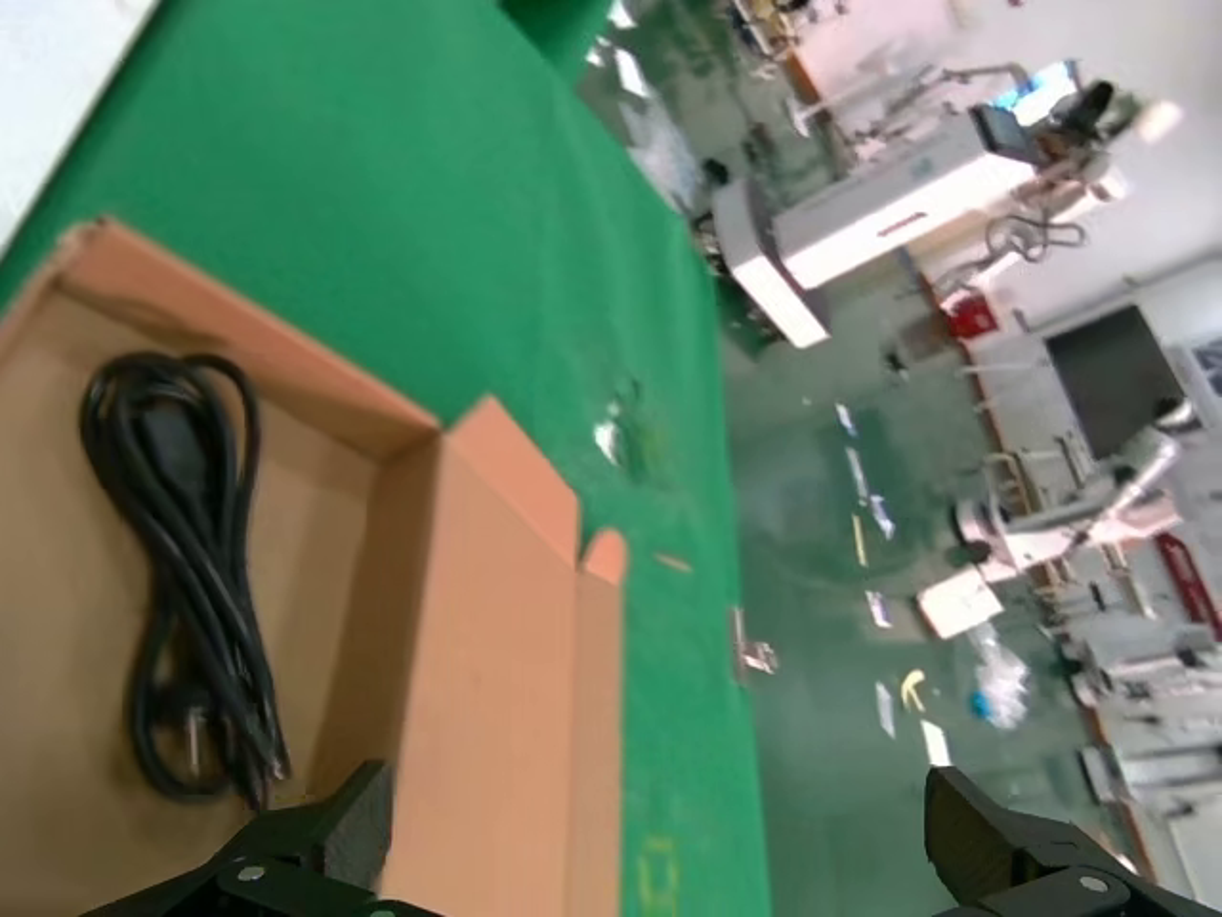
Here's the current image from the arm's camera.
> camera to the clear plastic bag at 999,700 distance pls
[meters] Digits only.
4.510
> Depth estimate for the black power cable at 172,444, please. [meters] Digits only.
0.313
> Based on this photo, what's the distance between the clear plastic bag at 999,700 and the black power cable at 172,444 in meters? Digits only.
5.105
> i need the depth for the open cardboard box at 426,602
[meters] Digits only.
0.355
